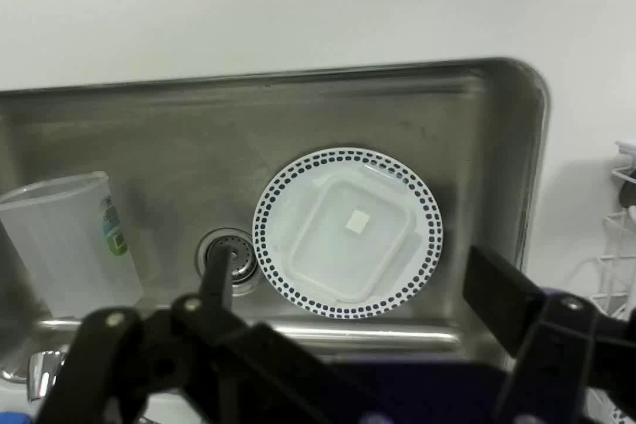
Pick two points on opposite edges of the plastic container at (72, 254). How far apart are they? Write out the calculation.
True span ≈ 15.7 cm
Edges: (23, 262), (121, 232)
Span in pixels = √((121 - 23)² + (262 - 232)²) = 102 px
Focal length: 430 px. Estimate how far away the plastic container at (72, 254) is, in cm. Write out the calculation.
Depth = focal length × true span / span in pixels = 430 × 15.7 / 102 = 66.2 cm
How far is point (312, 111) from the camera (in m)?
0.57
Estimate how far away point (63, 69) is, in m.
0.46
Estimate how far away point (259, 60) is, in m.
0.45
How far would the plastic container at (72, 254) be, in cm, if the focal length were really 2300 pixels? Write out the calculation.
Depth = focal length × true span / span in pixels = 2300 × 15.7 / 102 = 354.0 cm
